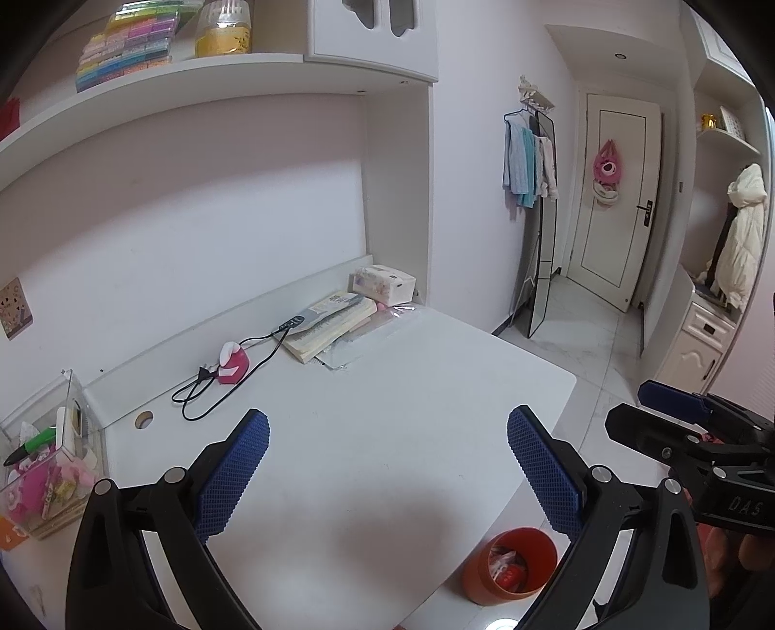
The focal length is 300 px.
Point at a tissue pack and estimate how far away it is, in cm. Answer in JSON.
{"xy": [384, 284], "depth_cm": 66.7}
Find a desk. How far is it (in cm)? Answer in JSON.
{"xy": [367, 436], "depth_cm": 43.0}
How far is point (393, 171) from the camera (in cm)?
61.1
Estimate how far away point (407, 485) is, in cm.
36.0
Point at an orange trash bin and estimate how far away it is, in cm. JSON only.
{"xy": [509, 564], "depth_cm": 68.8}
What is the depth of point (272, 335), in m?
0.65
